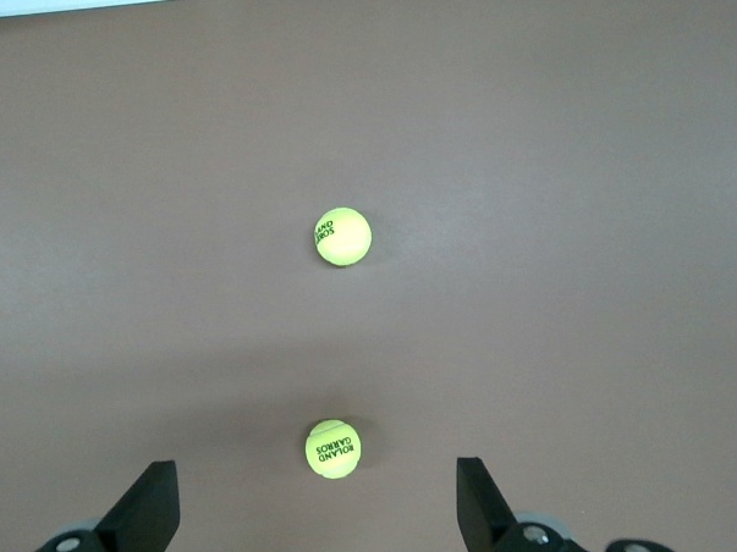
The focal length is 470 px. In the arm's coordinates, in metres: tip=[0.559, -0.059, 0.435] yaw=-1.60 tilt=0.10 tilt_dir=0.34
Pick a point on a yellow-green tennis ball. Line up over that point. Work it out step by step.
Yellow-green tennis ball: at (341, 235)
Spot straight below the gripper: (349, 334)
Error right in the picture ≈ -0.006 m
Error up in the picture ≈ 0.120 m
Picture right, in the arm's axes = (cos(yaw), sin(yaw)) = (cos(-1.60), sin(-1.60)) = (-0.029, -1.000)
Picture up, in the arm's axes = (-sin(yaw), cos(yaw)) = (1.000, -0.029)
Move = error right · picture right + error up · picture up = -0.006 · (-0.029, -1.000) + 0.120 · (1.000, -0.029) = (0.120, 0.003) m
Target = tip + move = (0.559, -0.059) + (0.120, 0.003) = (0.679, -0.056) m
Length of the move = √(0.120² + 0.003²) = 0.120 m
Lined up before moving (within 0.02 m)? 0.120 ≥ 0.02, so no
